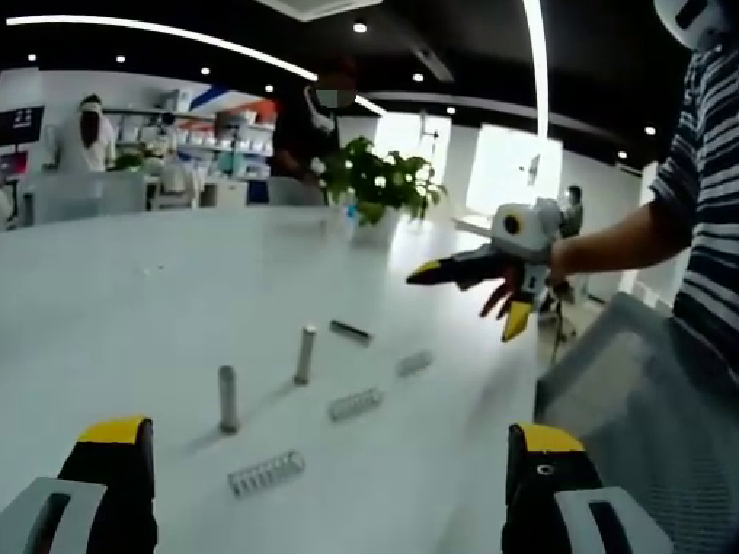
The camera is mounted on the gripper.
* **the spot at pixel [450, 314] depth:** 519 mm
* **the spot at pixel [450, 314] ↔ the spot at pixel [341, 226] distance:** 747 mm
* **depth at the spot at pixel [341, 226]:** 1173 mm
* **the spot at pixel [374, 124] to the spot at pixel [467, 194] dist:** 2261 mm
* **the spot at pixel [240, 511] vs the spot at pixel [482, 153] farther:** The spot at pixel [482, 153]
* **the spot at pixel [467, 194] compared to the spot at pixel [197, 402], nearer:** The spot at pixel [197, 402]
